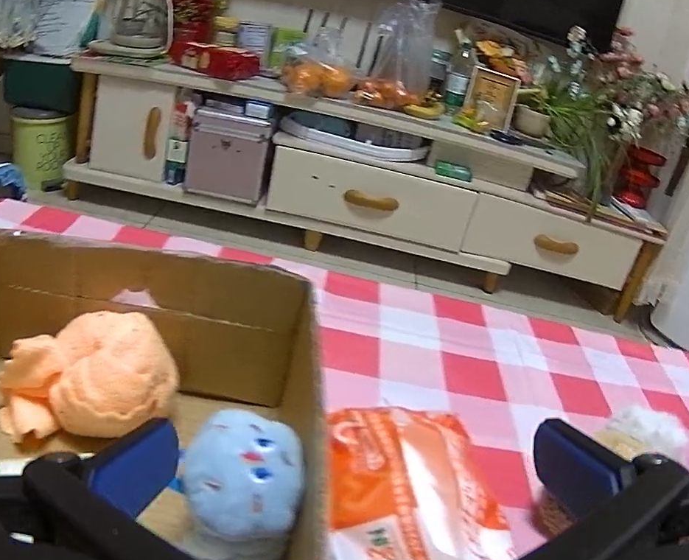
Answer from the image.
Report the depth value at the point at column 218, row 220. about 5 feet
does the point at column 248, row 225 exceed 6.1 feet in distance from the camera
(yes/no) no
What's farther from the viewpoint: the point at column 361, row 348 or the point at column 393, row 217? the point at column 393, row 217
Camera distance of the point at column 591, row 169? about 4 feet
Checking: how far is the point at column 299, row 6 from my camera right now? about 4 feet
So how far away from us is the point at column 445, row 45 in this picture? about 5 feet
